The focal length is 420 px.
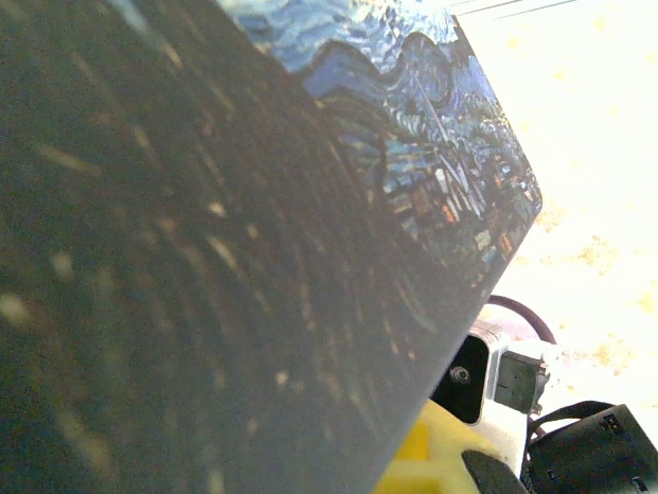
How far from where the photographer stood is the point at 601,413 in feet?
0.743

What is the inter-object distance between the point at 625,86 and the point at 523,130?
0.152m

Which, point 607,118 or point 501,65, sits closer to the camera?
point 607,118

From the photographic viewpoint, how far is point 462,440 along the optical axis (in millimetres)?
67

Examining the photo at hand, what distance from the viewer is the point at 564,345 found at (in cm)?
60.0

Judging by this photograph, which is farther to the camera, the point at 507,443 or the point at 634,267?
the point at 634,267

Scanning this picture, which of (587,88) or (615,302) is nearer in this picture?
(615,302)

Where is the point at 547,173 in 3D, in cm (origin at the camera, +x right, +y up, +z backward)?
(33.4, 11.3, -63.5)

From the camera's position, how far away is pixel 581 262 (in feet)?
1.992

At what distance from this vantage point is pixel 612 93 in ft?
2.042

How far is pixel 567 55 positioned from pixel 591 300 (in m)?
0.378

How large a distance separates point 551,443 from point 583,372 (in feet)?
1.424

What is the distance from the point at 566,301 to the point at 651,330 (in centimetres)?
11.1

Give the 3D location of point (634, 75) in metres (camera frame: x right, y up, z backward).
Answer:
(0.453, 0.254, -0.617)

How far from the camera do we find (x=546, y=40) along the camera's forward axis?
2.150ft

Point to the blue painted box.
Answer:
(342, 186)

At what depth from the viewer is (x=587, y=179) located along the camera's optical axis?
619mm

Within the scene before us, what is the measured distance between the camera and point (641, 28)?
62.1cm
